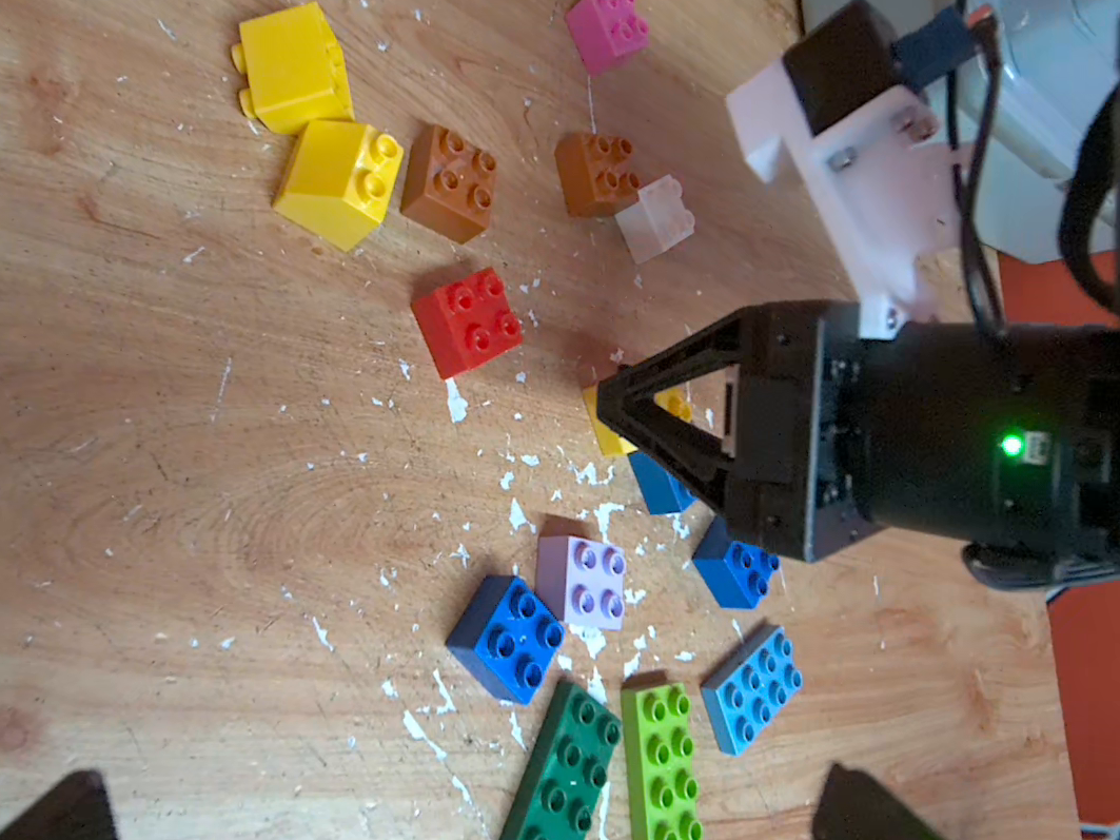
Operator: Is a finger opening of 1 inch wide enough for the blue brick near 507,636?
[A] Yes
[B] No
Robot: [B] No
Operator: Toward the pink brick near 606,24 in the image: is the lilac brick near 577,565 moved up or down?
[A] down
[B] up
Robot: [B] up
